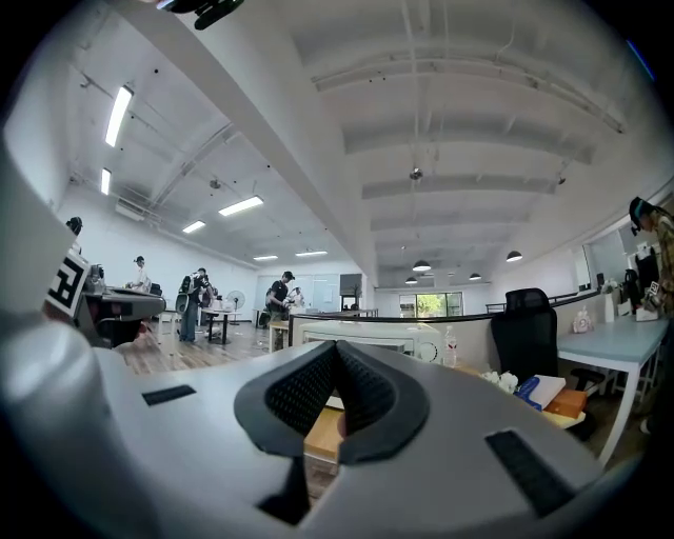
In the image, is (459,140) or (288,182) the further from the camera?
(459,140)

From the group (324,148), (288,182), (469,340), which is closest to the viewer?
(469,340)

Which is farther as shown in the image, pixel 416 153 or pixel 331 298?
pixel 331 298

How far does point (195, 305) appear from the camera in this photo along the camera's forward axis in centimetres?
274.1

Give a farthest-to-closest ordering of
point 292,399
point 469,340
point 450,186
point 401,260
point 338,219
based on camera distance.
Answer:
point 401,260, point 450,186, point 338,219, point 469,340, point 292,399

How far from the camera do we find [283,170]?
1.17 m

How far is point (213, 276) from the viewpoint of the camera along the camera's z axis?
4.94 metres

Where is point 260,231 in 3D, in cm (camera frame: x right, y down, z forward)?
(-260.2, -116.3, 500.7)

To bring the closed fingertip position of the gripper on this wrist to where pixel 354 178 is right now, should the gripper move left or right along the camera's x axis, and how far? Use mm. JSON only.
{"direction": "right", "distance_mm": 334}

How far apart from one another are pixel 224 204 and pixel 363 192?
3595 mm

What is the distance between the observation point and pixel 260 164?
8.318ft

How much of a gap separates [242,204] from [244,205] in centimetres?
4.9

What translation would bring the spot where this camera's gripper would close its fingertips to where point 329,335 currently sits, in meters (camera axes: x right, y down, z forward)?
(-0.018, 0.151, 0.335)

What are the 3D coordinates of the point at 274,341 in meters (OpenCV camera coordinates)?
(-1.074, 1.292, 2.443)

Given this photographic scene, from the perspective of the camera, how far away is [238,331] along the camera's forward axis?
4198 mm

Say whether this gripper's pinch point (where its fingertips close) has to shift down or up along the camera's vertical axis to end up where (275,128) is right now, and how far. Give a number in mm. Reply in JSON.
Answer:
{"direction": "up", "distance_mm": 979}

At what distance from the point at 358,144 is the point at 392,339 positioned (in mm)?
2855

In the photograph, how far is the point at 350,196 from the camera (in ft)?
8.58

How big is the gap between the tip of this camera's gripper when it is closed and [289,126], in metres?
1.48

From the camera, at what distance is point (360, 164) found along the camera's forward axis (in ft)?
8.96

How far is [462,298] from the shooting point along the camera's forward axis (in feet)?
16.30

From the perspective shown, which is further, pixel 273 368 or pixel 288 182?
pixel 288 182

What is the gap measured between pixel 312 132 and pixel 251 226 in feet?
13.93

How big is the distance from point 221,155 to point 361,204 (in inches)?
119.12

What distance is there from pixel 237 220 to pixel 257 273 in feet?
8.77

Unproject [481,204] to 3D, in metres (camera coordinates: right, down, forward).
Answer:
(3.818, -1.612, 3.214)

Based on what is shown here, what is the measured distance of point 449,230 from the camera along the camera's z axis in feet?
13.88
